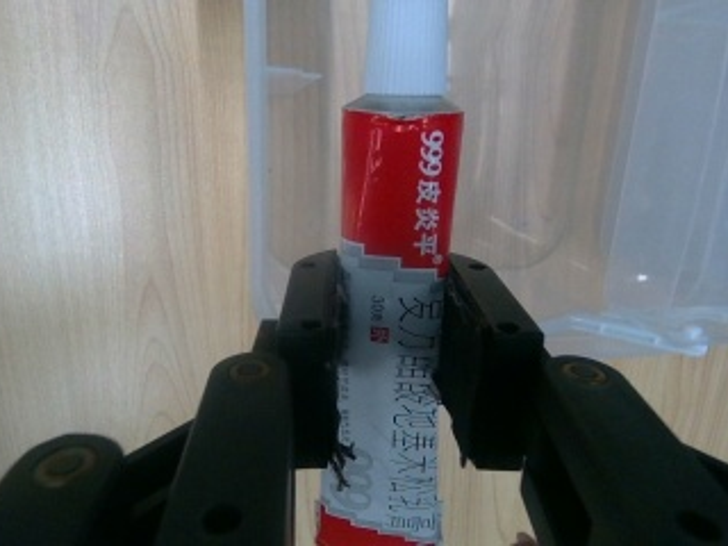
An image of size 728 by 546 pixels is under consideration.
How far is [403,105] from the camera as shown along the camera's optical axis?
0.085 meters

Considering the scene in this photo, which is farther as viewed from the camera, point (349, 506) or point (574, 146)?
point (574, 146)

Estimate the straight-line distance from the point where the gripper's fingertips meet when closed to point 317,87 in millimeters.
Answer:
163

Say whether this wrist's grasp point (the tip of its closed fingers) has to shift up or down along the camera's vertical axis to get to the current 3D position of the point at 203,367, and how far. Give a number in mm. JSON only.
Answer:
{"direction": "down", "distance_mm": 46}

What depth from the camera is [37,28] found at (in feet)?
0.676

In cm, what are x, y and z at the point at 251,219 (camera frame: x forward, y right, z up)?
(25.1, -5.8, 2.7)

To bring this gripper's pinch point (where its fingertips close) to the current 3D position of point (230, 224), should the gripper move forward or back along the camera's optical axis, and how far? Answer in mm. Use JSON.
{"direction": "forward", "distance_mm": 137}

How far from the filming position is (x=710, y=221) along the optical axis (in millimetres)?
319

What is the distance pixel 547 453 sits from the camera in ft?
0.237

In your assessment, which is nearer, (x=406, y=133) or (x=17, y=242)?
(x=406, y=133)

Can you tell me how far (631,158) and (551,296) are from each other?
91 millimetres

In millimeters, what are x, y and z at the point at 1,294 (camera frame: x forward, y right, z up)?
(232, -178, -11)

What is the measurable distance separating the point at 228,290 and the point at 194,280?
1.8cm

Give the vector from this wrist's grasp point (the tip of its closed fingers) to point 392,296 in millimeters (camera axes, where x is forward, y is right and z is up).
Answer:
(-21, 2, 2)

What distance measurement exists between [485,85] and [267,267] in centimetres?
14.8

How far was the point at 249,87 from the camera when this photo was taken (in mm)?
233

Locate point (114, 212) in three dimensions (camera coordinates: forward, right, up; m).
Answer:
(0.235, -0.122, 0.029)

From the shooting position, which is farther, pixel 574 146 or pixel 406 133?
pixel 574 146

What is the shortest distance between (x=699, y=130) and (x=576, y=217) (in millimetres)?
88

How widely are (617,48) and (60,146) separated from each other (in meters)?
0.288

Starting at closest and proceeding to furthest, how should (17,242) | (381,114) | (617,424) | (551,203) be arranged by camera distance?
(617,424) < (381,114) < (17,242) < (551,203)

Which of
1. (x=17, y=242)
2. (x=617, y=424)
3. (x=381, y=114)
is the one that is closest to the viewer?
(x=617, y=424)

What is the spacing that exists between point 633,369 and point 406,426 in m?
0.302

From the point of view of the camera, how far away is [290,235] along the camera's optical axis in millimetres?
258

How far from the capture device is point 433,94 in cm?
8.8

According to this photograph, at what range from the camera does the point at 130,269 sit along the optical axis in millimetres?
244

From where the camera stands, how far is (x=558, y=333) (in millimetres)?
316
